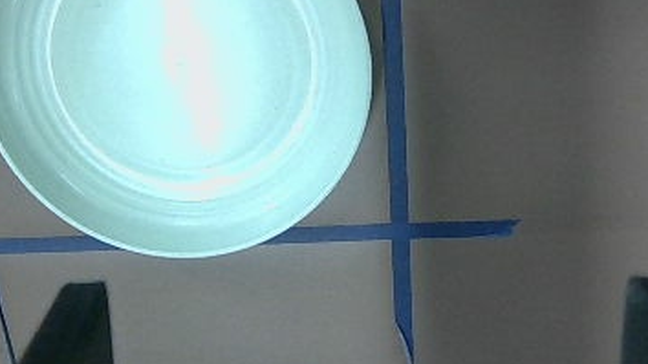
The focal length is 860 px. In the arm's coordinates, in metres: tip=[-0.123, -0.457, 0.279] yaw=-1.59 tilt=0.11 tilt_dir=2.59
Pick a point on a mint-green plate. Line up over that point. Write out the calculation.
Mint-green plate: pixel (172, 53)
Spot straight below the gripper: (370, 3)
Error right in the image ≈ -0.100 m
Error up in the image ≈ -0.024 m
Image right, in the arm's axes = (cos(yaw), sin(yaw)) = (cos(-1.59), sin(-1.59)) = (-0.019, -1.000)
Image up, in the arm's axes = (-sin(yaw), cos(yaw)) = (1.000, -0.019)
Move = error right × image right + error up × image up = -0.100 × (-0.019, -1.000) + (-0.024) × (1.000, -0.019) = (-0.022, 0.100) m
New position = tip + move = (-0.123, -0.457) + (-0.022, 0.100) = (-0.145, -0.357) m
Length of the move = √((-0.022)² + 0.100²) = 0.102 m
Lined up to begin with (within 0.02 m)? 0.102 ≥ 0.02, so no
